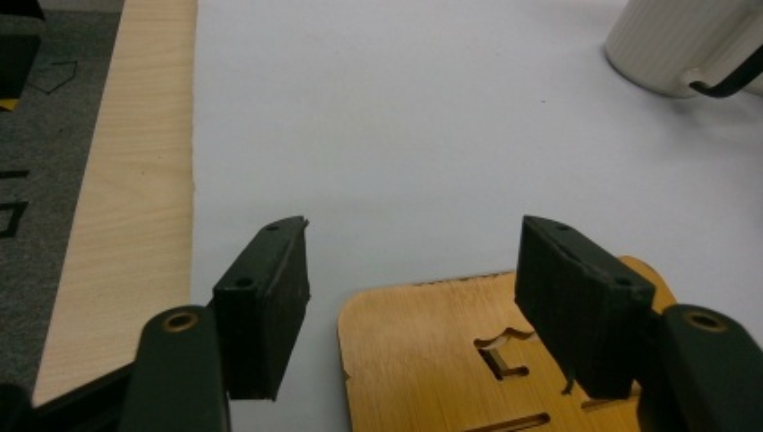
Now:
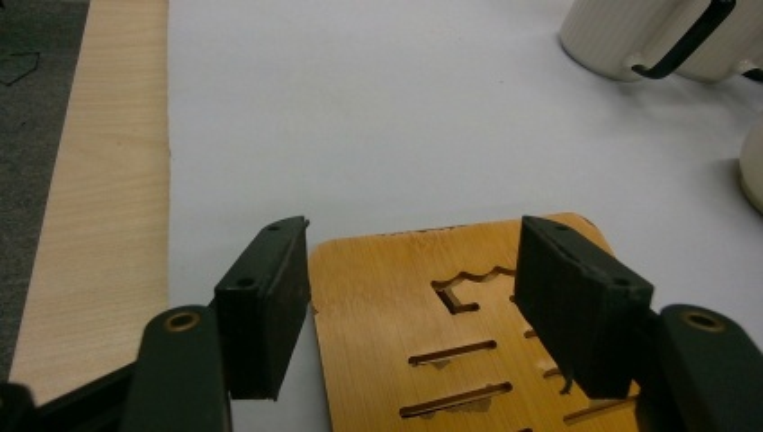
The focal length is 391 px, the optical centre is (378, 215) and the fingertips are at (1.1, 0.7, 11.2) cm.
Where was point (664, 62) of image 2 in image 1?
[730, 79]
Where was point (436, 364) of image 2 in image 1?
out of view
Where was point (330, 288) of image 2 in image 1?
[363, 348]
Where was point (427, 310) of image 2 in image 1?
[470, 375]
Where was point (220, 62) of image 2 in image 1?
[247, 84]
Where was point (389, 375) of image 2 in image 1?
out of view
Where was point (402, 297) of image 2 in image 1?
[442, 359]
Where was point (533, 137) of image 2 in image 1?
[580, 164]
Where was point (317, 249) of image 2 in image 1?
[349, 302]
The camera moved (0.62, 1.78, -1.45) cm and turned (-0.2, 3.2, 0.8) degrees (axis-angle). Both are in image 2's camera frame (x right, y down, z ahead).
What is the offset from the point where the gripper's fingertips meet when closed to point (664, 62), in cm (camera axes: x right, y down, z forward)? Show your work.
Same point in image 1: (730, 79)
Lens distortion: small
Without the rotation = (730, 79) rotated by (0.2, -3.2, -0.8) degrees = (691, 79)
Disparity in x = 691 − 664 = 27 px
Pixels from centre = 691 − 378 = 313 px
Depth = (focal length × move right − pixels from centre × move ahead) ÷ disparity = (391 × 0.62 − 313 × (-1.45)) ÷ 27 = (242.42 − (-453.85)) ÷ 27 = 696.27 ÷ 27 = 25.8 cm
Right of the camera ≈ 19.1 cm
Down from the camera ≈ -10.3 cm
From the fingertips = (right, down, depth) − fingertips = (19.1, -10.3, 25.8) − (1.1, 0.7, 11.2) = (18.0, -11.0, 14.6) cm
If I closed now, would that point be between the fingertips? no
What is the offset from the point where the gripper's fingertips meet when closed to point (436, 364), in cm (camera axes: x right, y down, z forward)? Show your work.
Same point in image 1: out of view, so can't triangulate
Depth by eye ≈ 14.0 cm
Right of the camera = (x − centre x) × depth ÷ focal length = (436 − 378) × 14.0 ÷ 391 = 2.1 cm
Down from the camera = (y − centre y) × depth ÷ focal length = (364 − 215) × 14.0 ÷ 391 = 5.3 cm
From the fingertips = (right, down, depth) − fingertips = (2.1, 5.3, 14.0) − (1.1, 0.7, 11.2) = (1.0, 4.6, 2.8) cm
If I closed now, would that point be between the fingertips? no
